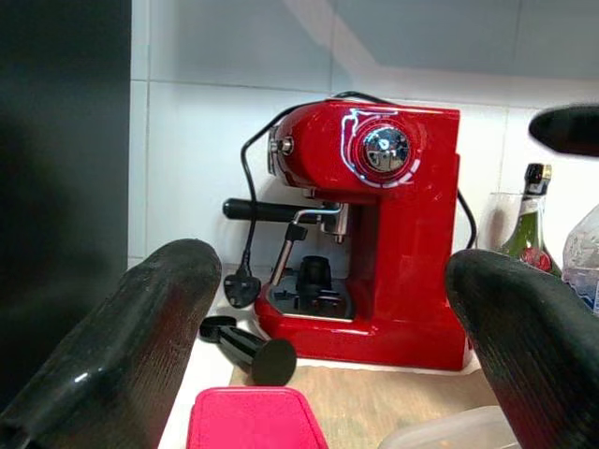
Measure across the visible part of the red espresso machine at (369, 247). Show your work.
Physical span: about 27.3 cm
Edges: (360, 361), (381, 104)
Apparent span = sqrt((381 - 360)^2 + (361 - 104)^2) = 258 px
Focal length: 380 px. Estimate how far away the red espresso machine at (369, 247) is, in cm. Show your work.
Distance from the camera = focal length * physical span / apparent span = 380 * 27.3 / 258 = 40.2 cm
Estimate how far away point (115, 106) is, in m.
0.52
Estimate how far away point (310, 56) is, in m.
0.58
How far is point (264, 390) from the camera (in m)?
0.23
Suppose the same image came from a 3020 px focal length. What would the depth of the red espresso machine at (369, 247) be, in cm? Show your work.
Distance from the camera = focal length * physical span / apparent span = 3020 * 27.3 / 258 = 319.6 cm
